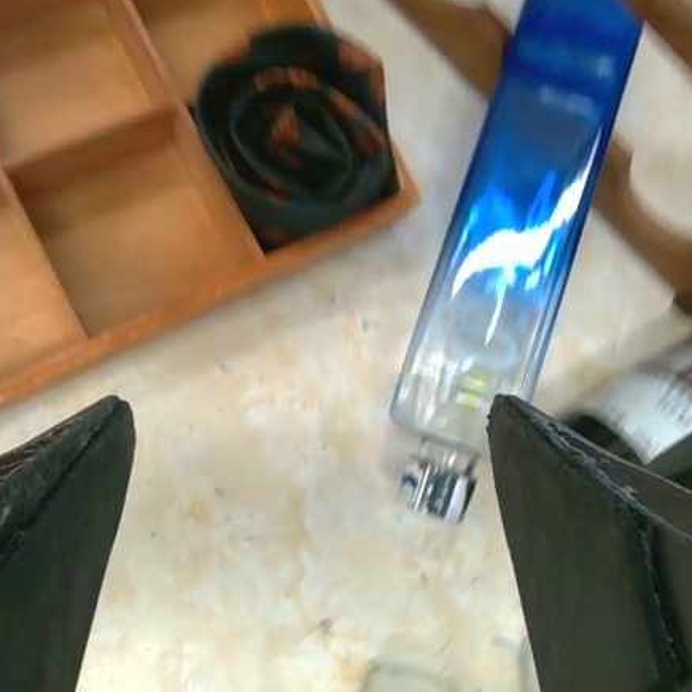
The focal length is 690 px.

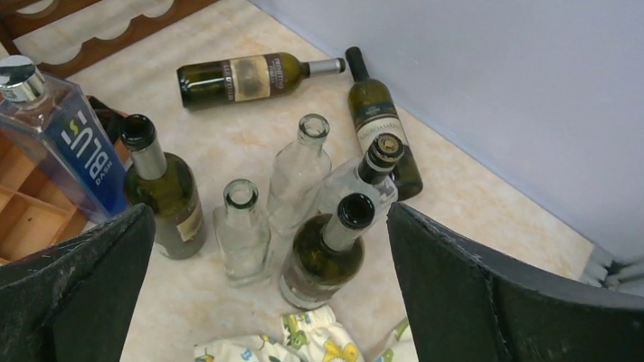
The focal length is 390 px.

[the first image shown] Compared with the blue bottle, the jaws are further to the left in the image.
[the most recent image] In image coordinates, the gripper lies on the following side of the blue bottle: right.
